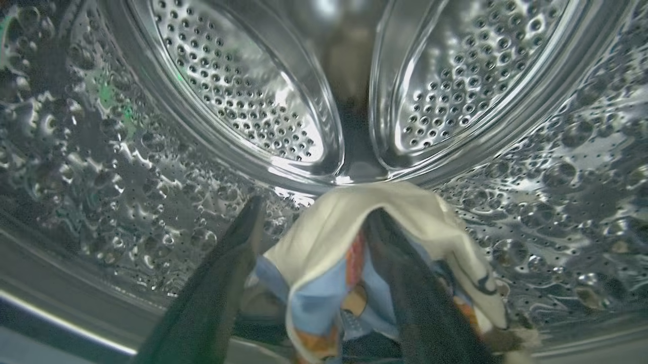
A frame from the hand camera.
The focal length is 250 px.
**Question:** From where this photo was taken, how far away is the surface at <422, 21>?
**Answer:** It's about 10.1 inches away.

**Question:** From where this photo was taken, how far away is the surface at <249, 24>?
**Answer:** It's about 11.2 inches away.

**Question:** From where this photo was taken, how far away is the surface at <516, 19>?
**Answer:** It's about 9.1 inches away.

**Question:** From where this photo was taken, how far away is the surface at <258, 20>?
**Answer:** It's about 11.1 inches away.

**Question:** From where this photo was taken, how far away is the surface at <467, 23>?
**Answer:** It's about 10.0 inches away.

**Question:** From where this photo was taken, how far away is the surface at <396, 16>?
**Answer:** It's about 10.0 inches away.

